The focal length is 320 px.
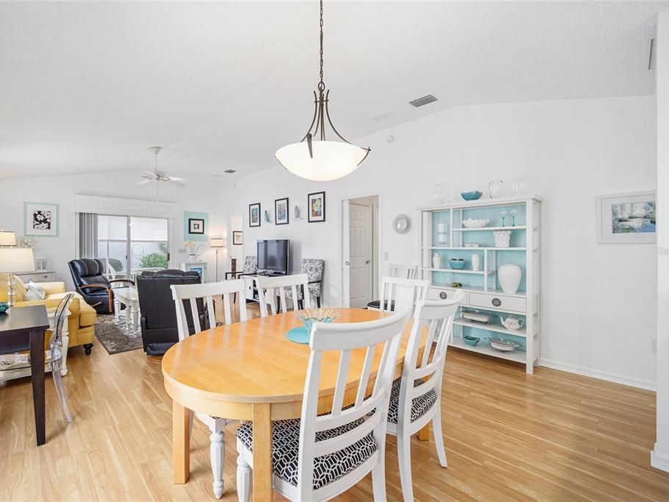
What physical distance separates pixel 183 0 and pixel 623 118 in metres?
3.58

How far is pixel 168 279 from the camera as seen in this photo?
3089mm

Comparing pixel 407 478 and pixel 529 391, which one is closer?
pixel 407 478

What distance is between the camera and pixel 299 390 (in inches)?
45.5

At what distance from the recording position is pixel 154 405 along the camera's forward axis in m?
2.43

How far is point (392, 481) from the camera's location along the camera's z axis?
1.72 m

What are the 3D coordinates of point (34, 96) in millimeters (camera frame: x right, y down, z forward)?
(-2380, -1227, 2472)

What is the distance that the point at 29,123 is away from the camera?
3.05 m

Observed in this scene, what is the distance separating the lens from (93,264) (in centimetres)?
584

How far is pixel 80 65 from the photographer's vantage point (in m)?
2.15

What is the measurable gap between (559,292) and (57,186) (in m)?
8.38

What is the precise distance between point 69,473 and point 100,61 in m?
2.55

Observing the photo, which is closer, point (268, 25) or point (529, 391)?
point (268, 25)

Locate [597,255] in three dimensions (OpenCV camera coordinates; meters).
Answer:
(2.43, 0.04, 3.09)

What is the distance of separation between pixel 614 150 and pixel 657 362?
2.02m

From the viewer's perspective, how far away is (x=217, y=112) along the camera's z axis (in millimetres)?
3691

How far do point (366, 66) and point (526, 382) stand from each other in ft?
10.3

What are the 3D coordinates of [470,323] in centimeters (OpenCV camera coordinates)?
(147, 79, 357)

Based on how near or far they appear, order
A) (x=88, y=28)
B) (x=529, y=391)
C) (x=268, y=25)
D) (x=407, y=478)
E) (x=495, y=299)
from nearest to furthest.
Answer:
(x=407, y=478) → (x=88, y=28) → (x=268, y=25) → (x=529, y=391) → (x=495, y=299)

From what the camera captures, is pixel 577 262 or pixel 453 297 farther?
pixel 577 262

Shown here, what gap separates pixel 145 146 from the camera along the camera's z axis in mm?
4823

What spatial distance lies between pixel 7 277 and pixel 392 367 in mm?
4452

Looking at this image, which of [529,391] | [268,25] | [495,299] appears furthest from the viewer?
[495,299]
